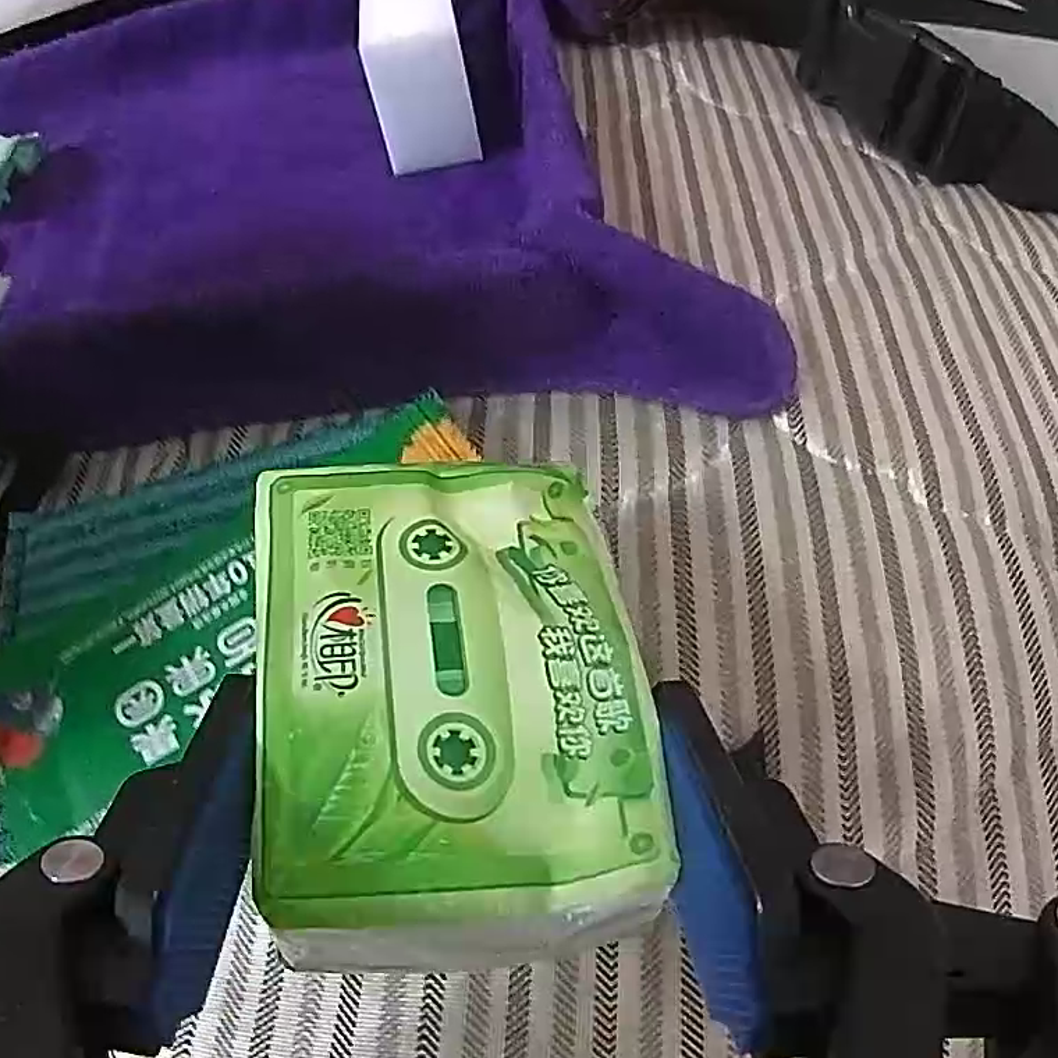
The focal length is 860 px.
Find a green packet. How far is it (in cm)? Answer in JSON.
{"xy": [458, 760], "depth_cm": 9.9}
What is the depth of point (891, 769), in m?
0.15
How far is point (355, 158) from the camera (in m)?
0.28
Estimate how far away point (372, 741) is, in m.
0.10
